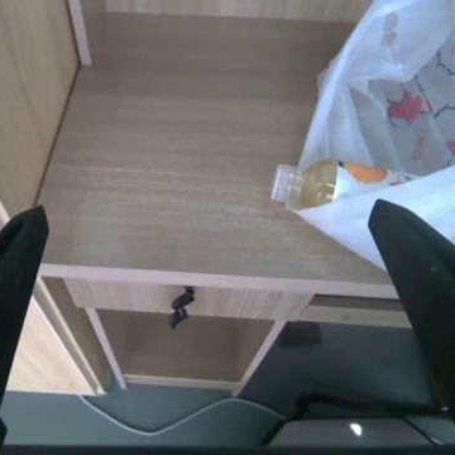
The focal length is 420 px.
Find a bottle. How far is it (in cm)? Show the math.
Location: (335, 178)
Opposite edges: (273, 189), (402, 172)
Size in the image = √((402 − 273)² + (189 − 172)²) = 130 px
Actual size ≈ 12.5 cm
Depth = focal length × actual size ÷ size in the image = 420 × 12.5 ÷ 130 = 40.4 cm
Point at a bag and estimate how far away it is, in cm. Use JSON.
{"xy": [427, 113], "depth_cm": 51.6}
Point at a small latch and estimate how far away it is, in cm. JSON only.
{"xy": [183, 301], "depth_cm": 44.7}
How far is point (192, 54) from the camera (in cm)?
60.4
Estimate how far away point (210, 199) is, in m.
0.46
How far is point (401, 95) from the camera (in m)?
0.54
